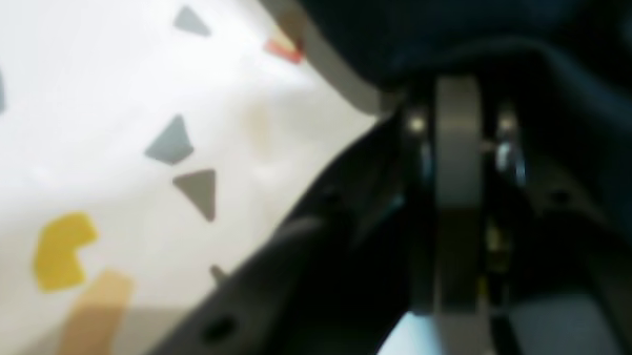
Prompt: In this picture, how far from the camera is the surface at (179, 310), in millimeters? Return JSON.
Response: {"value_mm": 107}

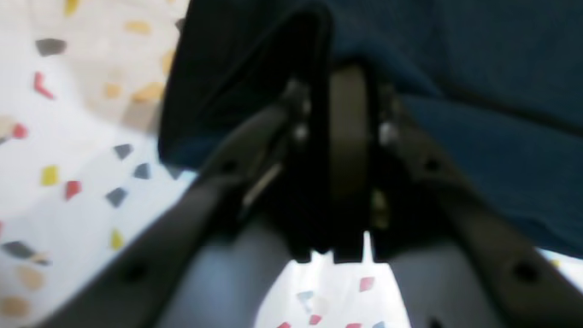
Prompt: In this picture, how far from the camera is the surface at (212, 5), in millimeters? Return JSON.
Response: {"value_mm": 195}

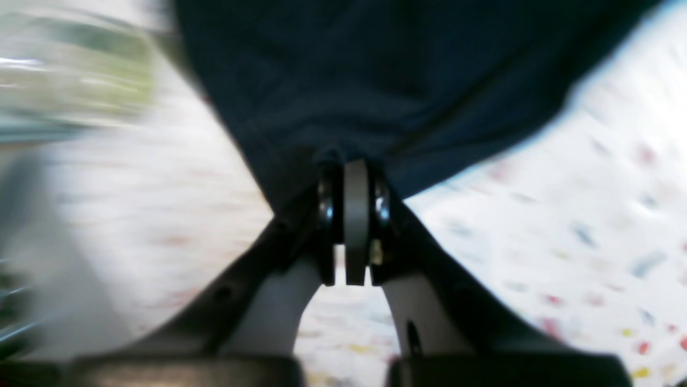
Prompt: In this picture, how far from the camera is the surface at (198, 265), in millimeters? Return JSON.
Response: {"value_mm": 297}

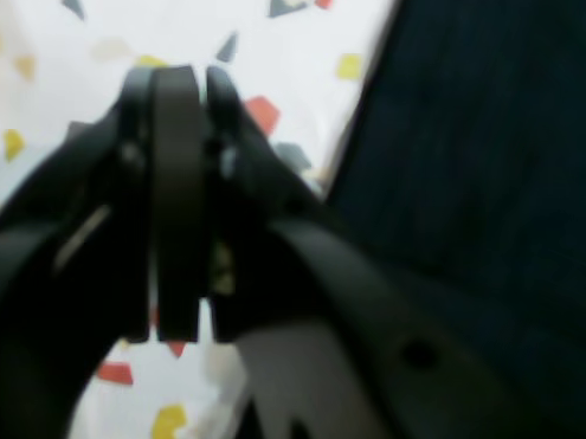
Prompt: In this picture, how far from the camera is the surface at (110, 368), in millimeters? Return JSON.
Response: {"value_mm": 168}

